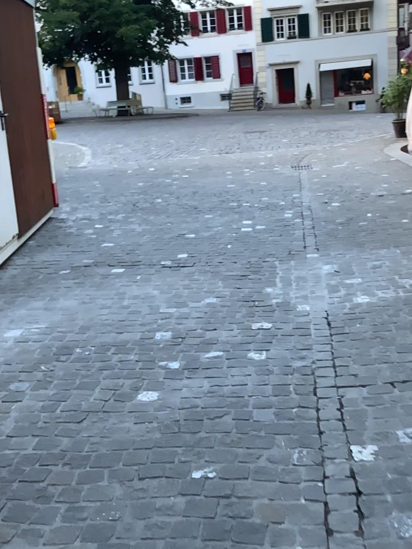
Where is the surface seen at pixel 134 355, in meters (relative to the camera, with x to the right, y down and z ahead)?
(-0.37, 0.42, 3.58)

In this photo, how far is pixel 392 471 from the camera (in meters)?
2.34

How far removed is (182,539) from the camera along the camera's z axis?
2092mm

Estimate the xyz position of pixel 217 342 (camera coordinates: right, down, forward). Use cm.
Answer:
(7, 36, 370)

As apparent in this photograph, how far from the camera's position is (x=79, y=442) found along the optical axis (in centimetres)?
271

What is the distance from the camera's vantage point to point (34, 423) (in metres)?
2.89

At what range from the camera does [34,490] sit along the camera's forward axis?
7.87 ft

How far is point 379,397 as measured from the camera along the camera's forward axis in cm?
290

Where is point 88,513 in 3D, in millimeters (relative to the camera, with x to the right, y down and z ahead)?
(-374, 766, 2248)

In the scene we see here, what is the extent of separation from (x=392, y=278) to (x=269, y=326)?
111 centimetres

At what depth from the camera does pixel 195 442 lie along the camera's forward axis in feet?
8.74

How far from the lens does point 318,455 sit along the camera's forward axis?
250 centimetres

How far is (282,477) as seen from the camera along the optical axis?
93.5 inches
